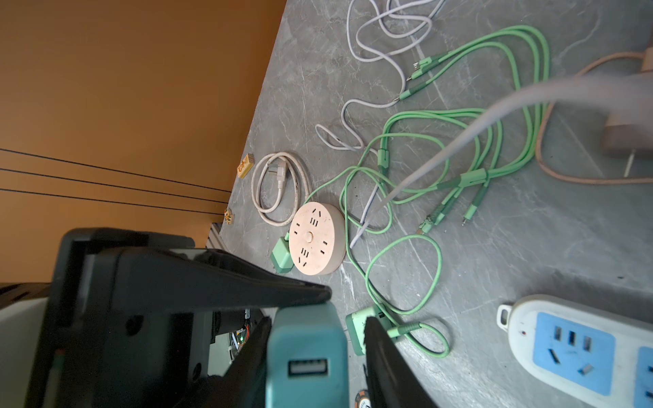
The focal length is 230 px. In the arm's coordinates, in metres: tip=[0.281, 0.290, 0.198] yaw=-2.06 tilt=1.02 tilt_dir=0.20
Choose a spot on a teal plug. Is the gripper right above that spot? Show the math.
Teal plug: at (304, 329)
Where the gripper would land: (458, 292)
Offset right in the image ≈ 0.013 m (measured in the arm's xy plane; from this camera angle, the point appears left of the landing spot)
Offset up in the image ≈ 0.006 m (measured in the arm's xy plane; from this camera angle, the point appears below the landing spot)
Image right, in the arm's axes = (cos(yaw), sin(yaw)) = (cos(-2.06), sin(-2.06)) = (-0.470, -0.883)
Image up, in the arm's axes = (-sin(yaw), cos(yaw)) = (0.883, -0.470)
Move = offset right × image right + offset up × image up = 0.013 × (-0.470, -0.883) + 0.006 × (0.883, -0.470) = (-0.001, -0.014) m
Target = tip + move = (0.281, 0.290) + (-0.001, -0.014) = (0.280, 0.276) m
Length of the move = √((-0.001)² + (-0.014)²) = 0.014 m
Lined up (within 0.02 m)? 0.014 < 0.02, so yes
